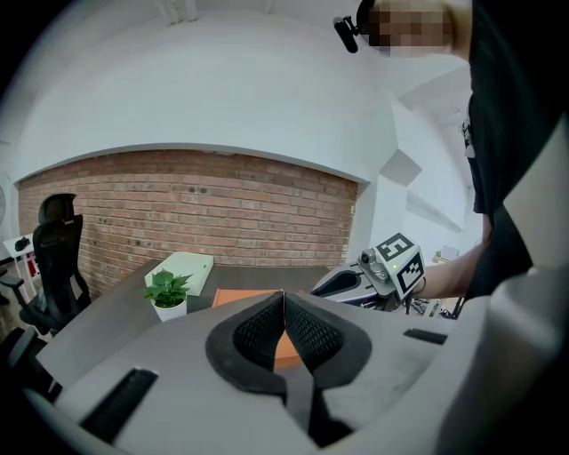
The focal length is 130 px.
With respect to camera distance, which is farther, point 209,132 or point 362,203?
point 362,203

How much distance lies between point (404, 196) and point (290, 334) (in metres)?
1.338

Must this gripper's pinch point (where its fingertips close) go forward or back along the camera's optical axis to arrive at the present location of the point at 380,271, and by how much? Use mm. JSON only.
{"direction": "forward", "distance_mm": 80}

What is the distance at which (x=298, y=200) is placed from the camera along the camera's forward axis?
87.6cm

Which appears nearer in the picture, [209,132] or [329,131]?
[209,132]

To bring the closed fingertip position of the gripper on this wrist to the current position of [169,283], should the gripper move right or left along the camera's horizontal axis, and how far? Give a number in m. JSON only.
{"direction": "left", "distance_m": 0.359}

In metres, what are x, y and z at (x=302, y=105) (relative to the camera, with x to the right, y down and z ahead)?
(0.107, -0.738, 0.639)

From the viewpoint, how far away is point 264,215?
829 millimetres

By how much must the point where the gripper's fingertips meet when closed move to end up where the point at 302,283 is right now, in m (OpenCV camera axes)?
(0.093, 0.261, 0.615)

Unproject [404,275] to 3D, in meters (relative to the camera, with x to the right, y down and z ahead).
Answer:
(0.175, 0.069, 0.152)

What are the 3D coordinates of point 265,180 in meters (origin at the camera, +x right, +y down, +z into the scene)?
(-0.120, -0.290, 0.798)

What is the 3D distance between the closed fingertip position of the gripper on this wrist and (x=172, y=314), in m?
0.408

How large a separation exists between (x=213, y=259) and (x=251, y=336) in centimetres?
84.5

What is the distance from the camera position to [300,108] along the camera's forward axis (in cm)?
64.0

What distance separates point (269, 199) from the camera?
32.44 inches

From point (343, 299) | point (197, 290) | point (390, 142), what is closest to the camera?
point (343, 299)

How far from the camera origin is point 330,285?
0.755 ft

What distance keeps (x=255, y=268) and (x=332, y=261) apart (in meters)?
0.601

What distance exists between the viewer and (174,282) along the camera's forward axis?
13.15 inches

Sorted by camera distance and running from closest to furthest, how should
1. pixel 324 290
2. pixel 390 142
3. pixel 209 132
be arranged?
pixel 324 290
pixel 209 132
pixel 390 142

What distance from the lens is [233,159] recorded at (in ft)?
2.379

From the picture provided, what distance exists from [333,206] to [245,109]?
843mm

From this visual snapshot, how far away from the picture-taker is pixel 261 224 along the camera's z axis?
2.732 ft

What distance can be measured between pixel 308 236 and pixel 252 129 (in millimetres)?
750

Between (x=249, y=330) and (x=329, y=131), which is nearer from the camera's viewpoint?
(x=249, y=330)

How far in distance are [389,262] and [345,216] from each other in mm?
900

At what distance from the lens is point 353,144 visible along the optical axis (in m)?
0.765
